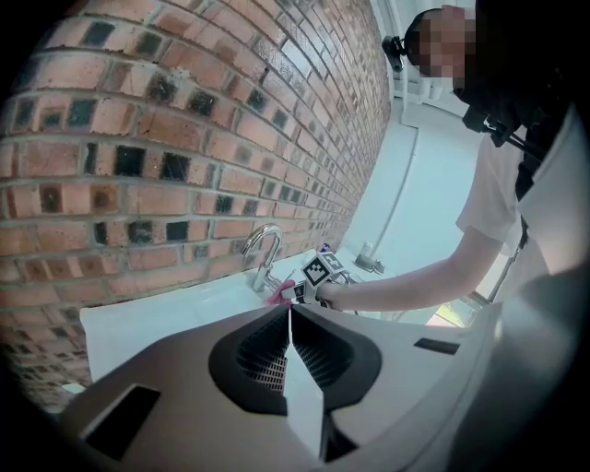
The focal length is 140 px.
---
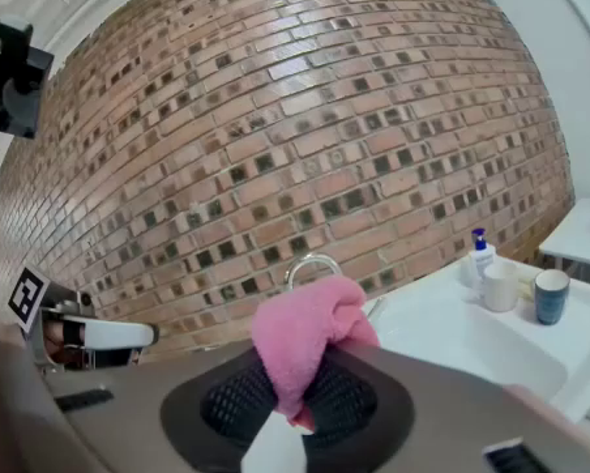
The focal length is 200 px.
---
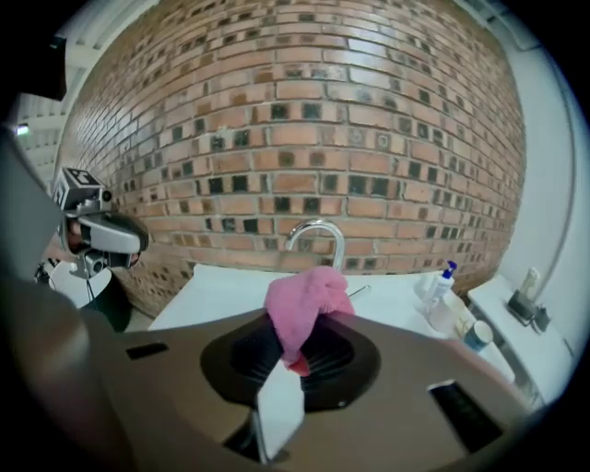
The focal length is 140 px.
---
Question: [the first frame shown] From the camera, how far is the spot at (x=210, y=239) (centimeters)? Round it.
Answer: 31 centimeters

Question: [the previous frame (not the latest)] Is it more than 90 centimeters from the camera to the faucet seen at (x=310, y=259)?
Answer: No

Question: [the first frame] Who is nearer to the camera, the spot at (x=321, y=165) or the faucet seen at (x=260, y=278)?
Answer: The faucet seen at (x=260, y=278)

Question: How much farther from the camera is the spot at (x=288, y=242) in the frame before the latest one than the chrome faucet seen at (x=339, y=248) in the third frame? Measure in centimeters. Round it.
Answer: 21 centimeters

